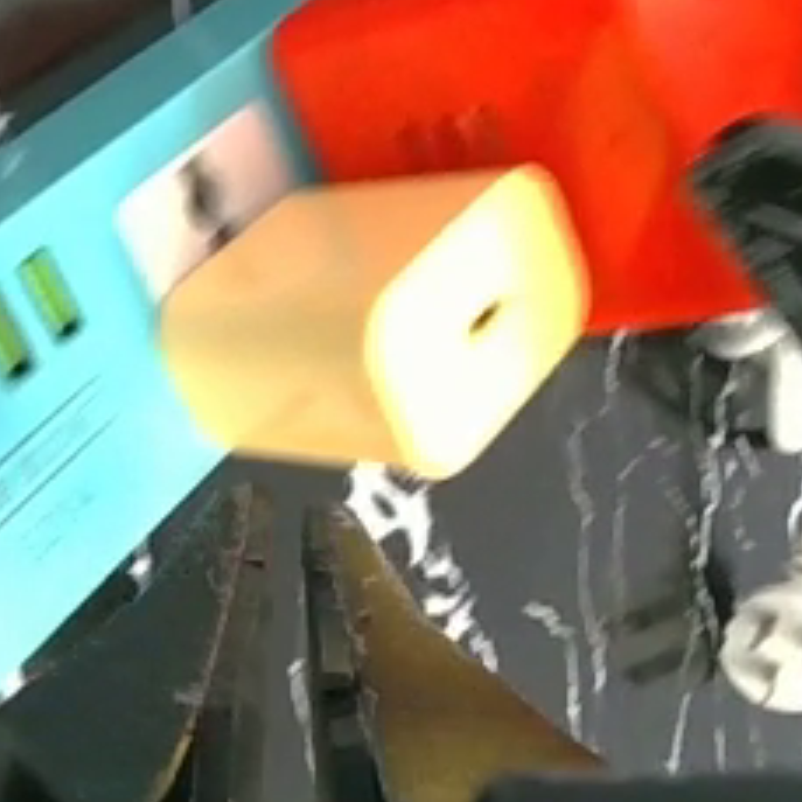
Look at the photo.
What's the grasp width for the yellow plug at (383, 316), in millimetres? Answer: Roughly 59 mm.
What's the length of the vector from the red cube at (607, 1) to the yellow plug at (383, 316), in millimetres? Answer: Best guess: 50 mm.
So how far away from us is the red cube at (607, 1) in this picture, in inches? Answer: The depth is 6.7 in.
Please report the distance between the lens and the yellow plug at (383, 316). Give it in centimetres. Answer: The yellow plug at (383, 316) sits about 16.4 cm away.
